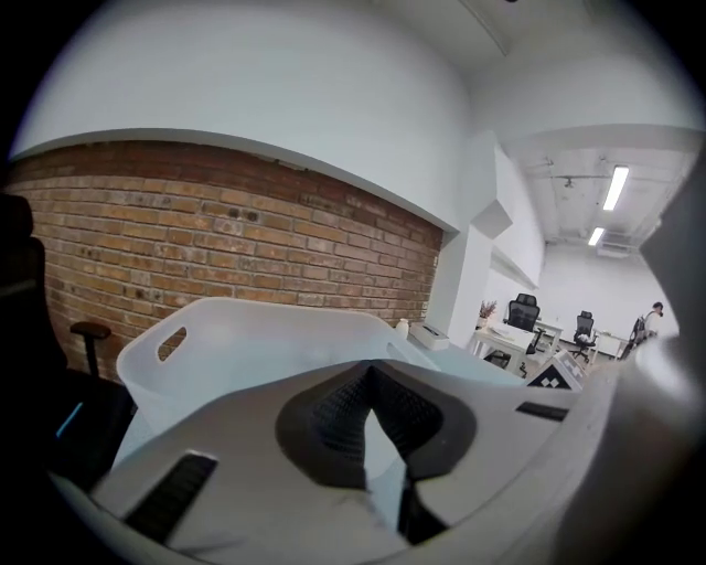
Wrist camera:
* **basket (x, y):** (244, 342)
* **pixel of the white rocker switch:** not found
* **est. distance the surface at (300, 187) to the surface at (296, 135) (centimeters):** 19.8
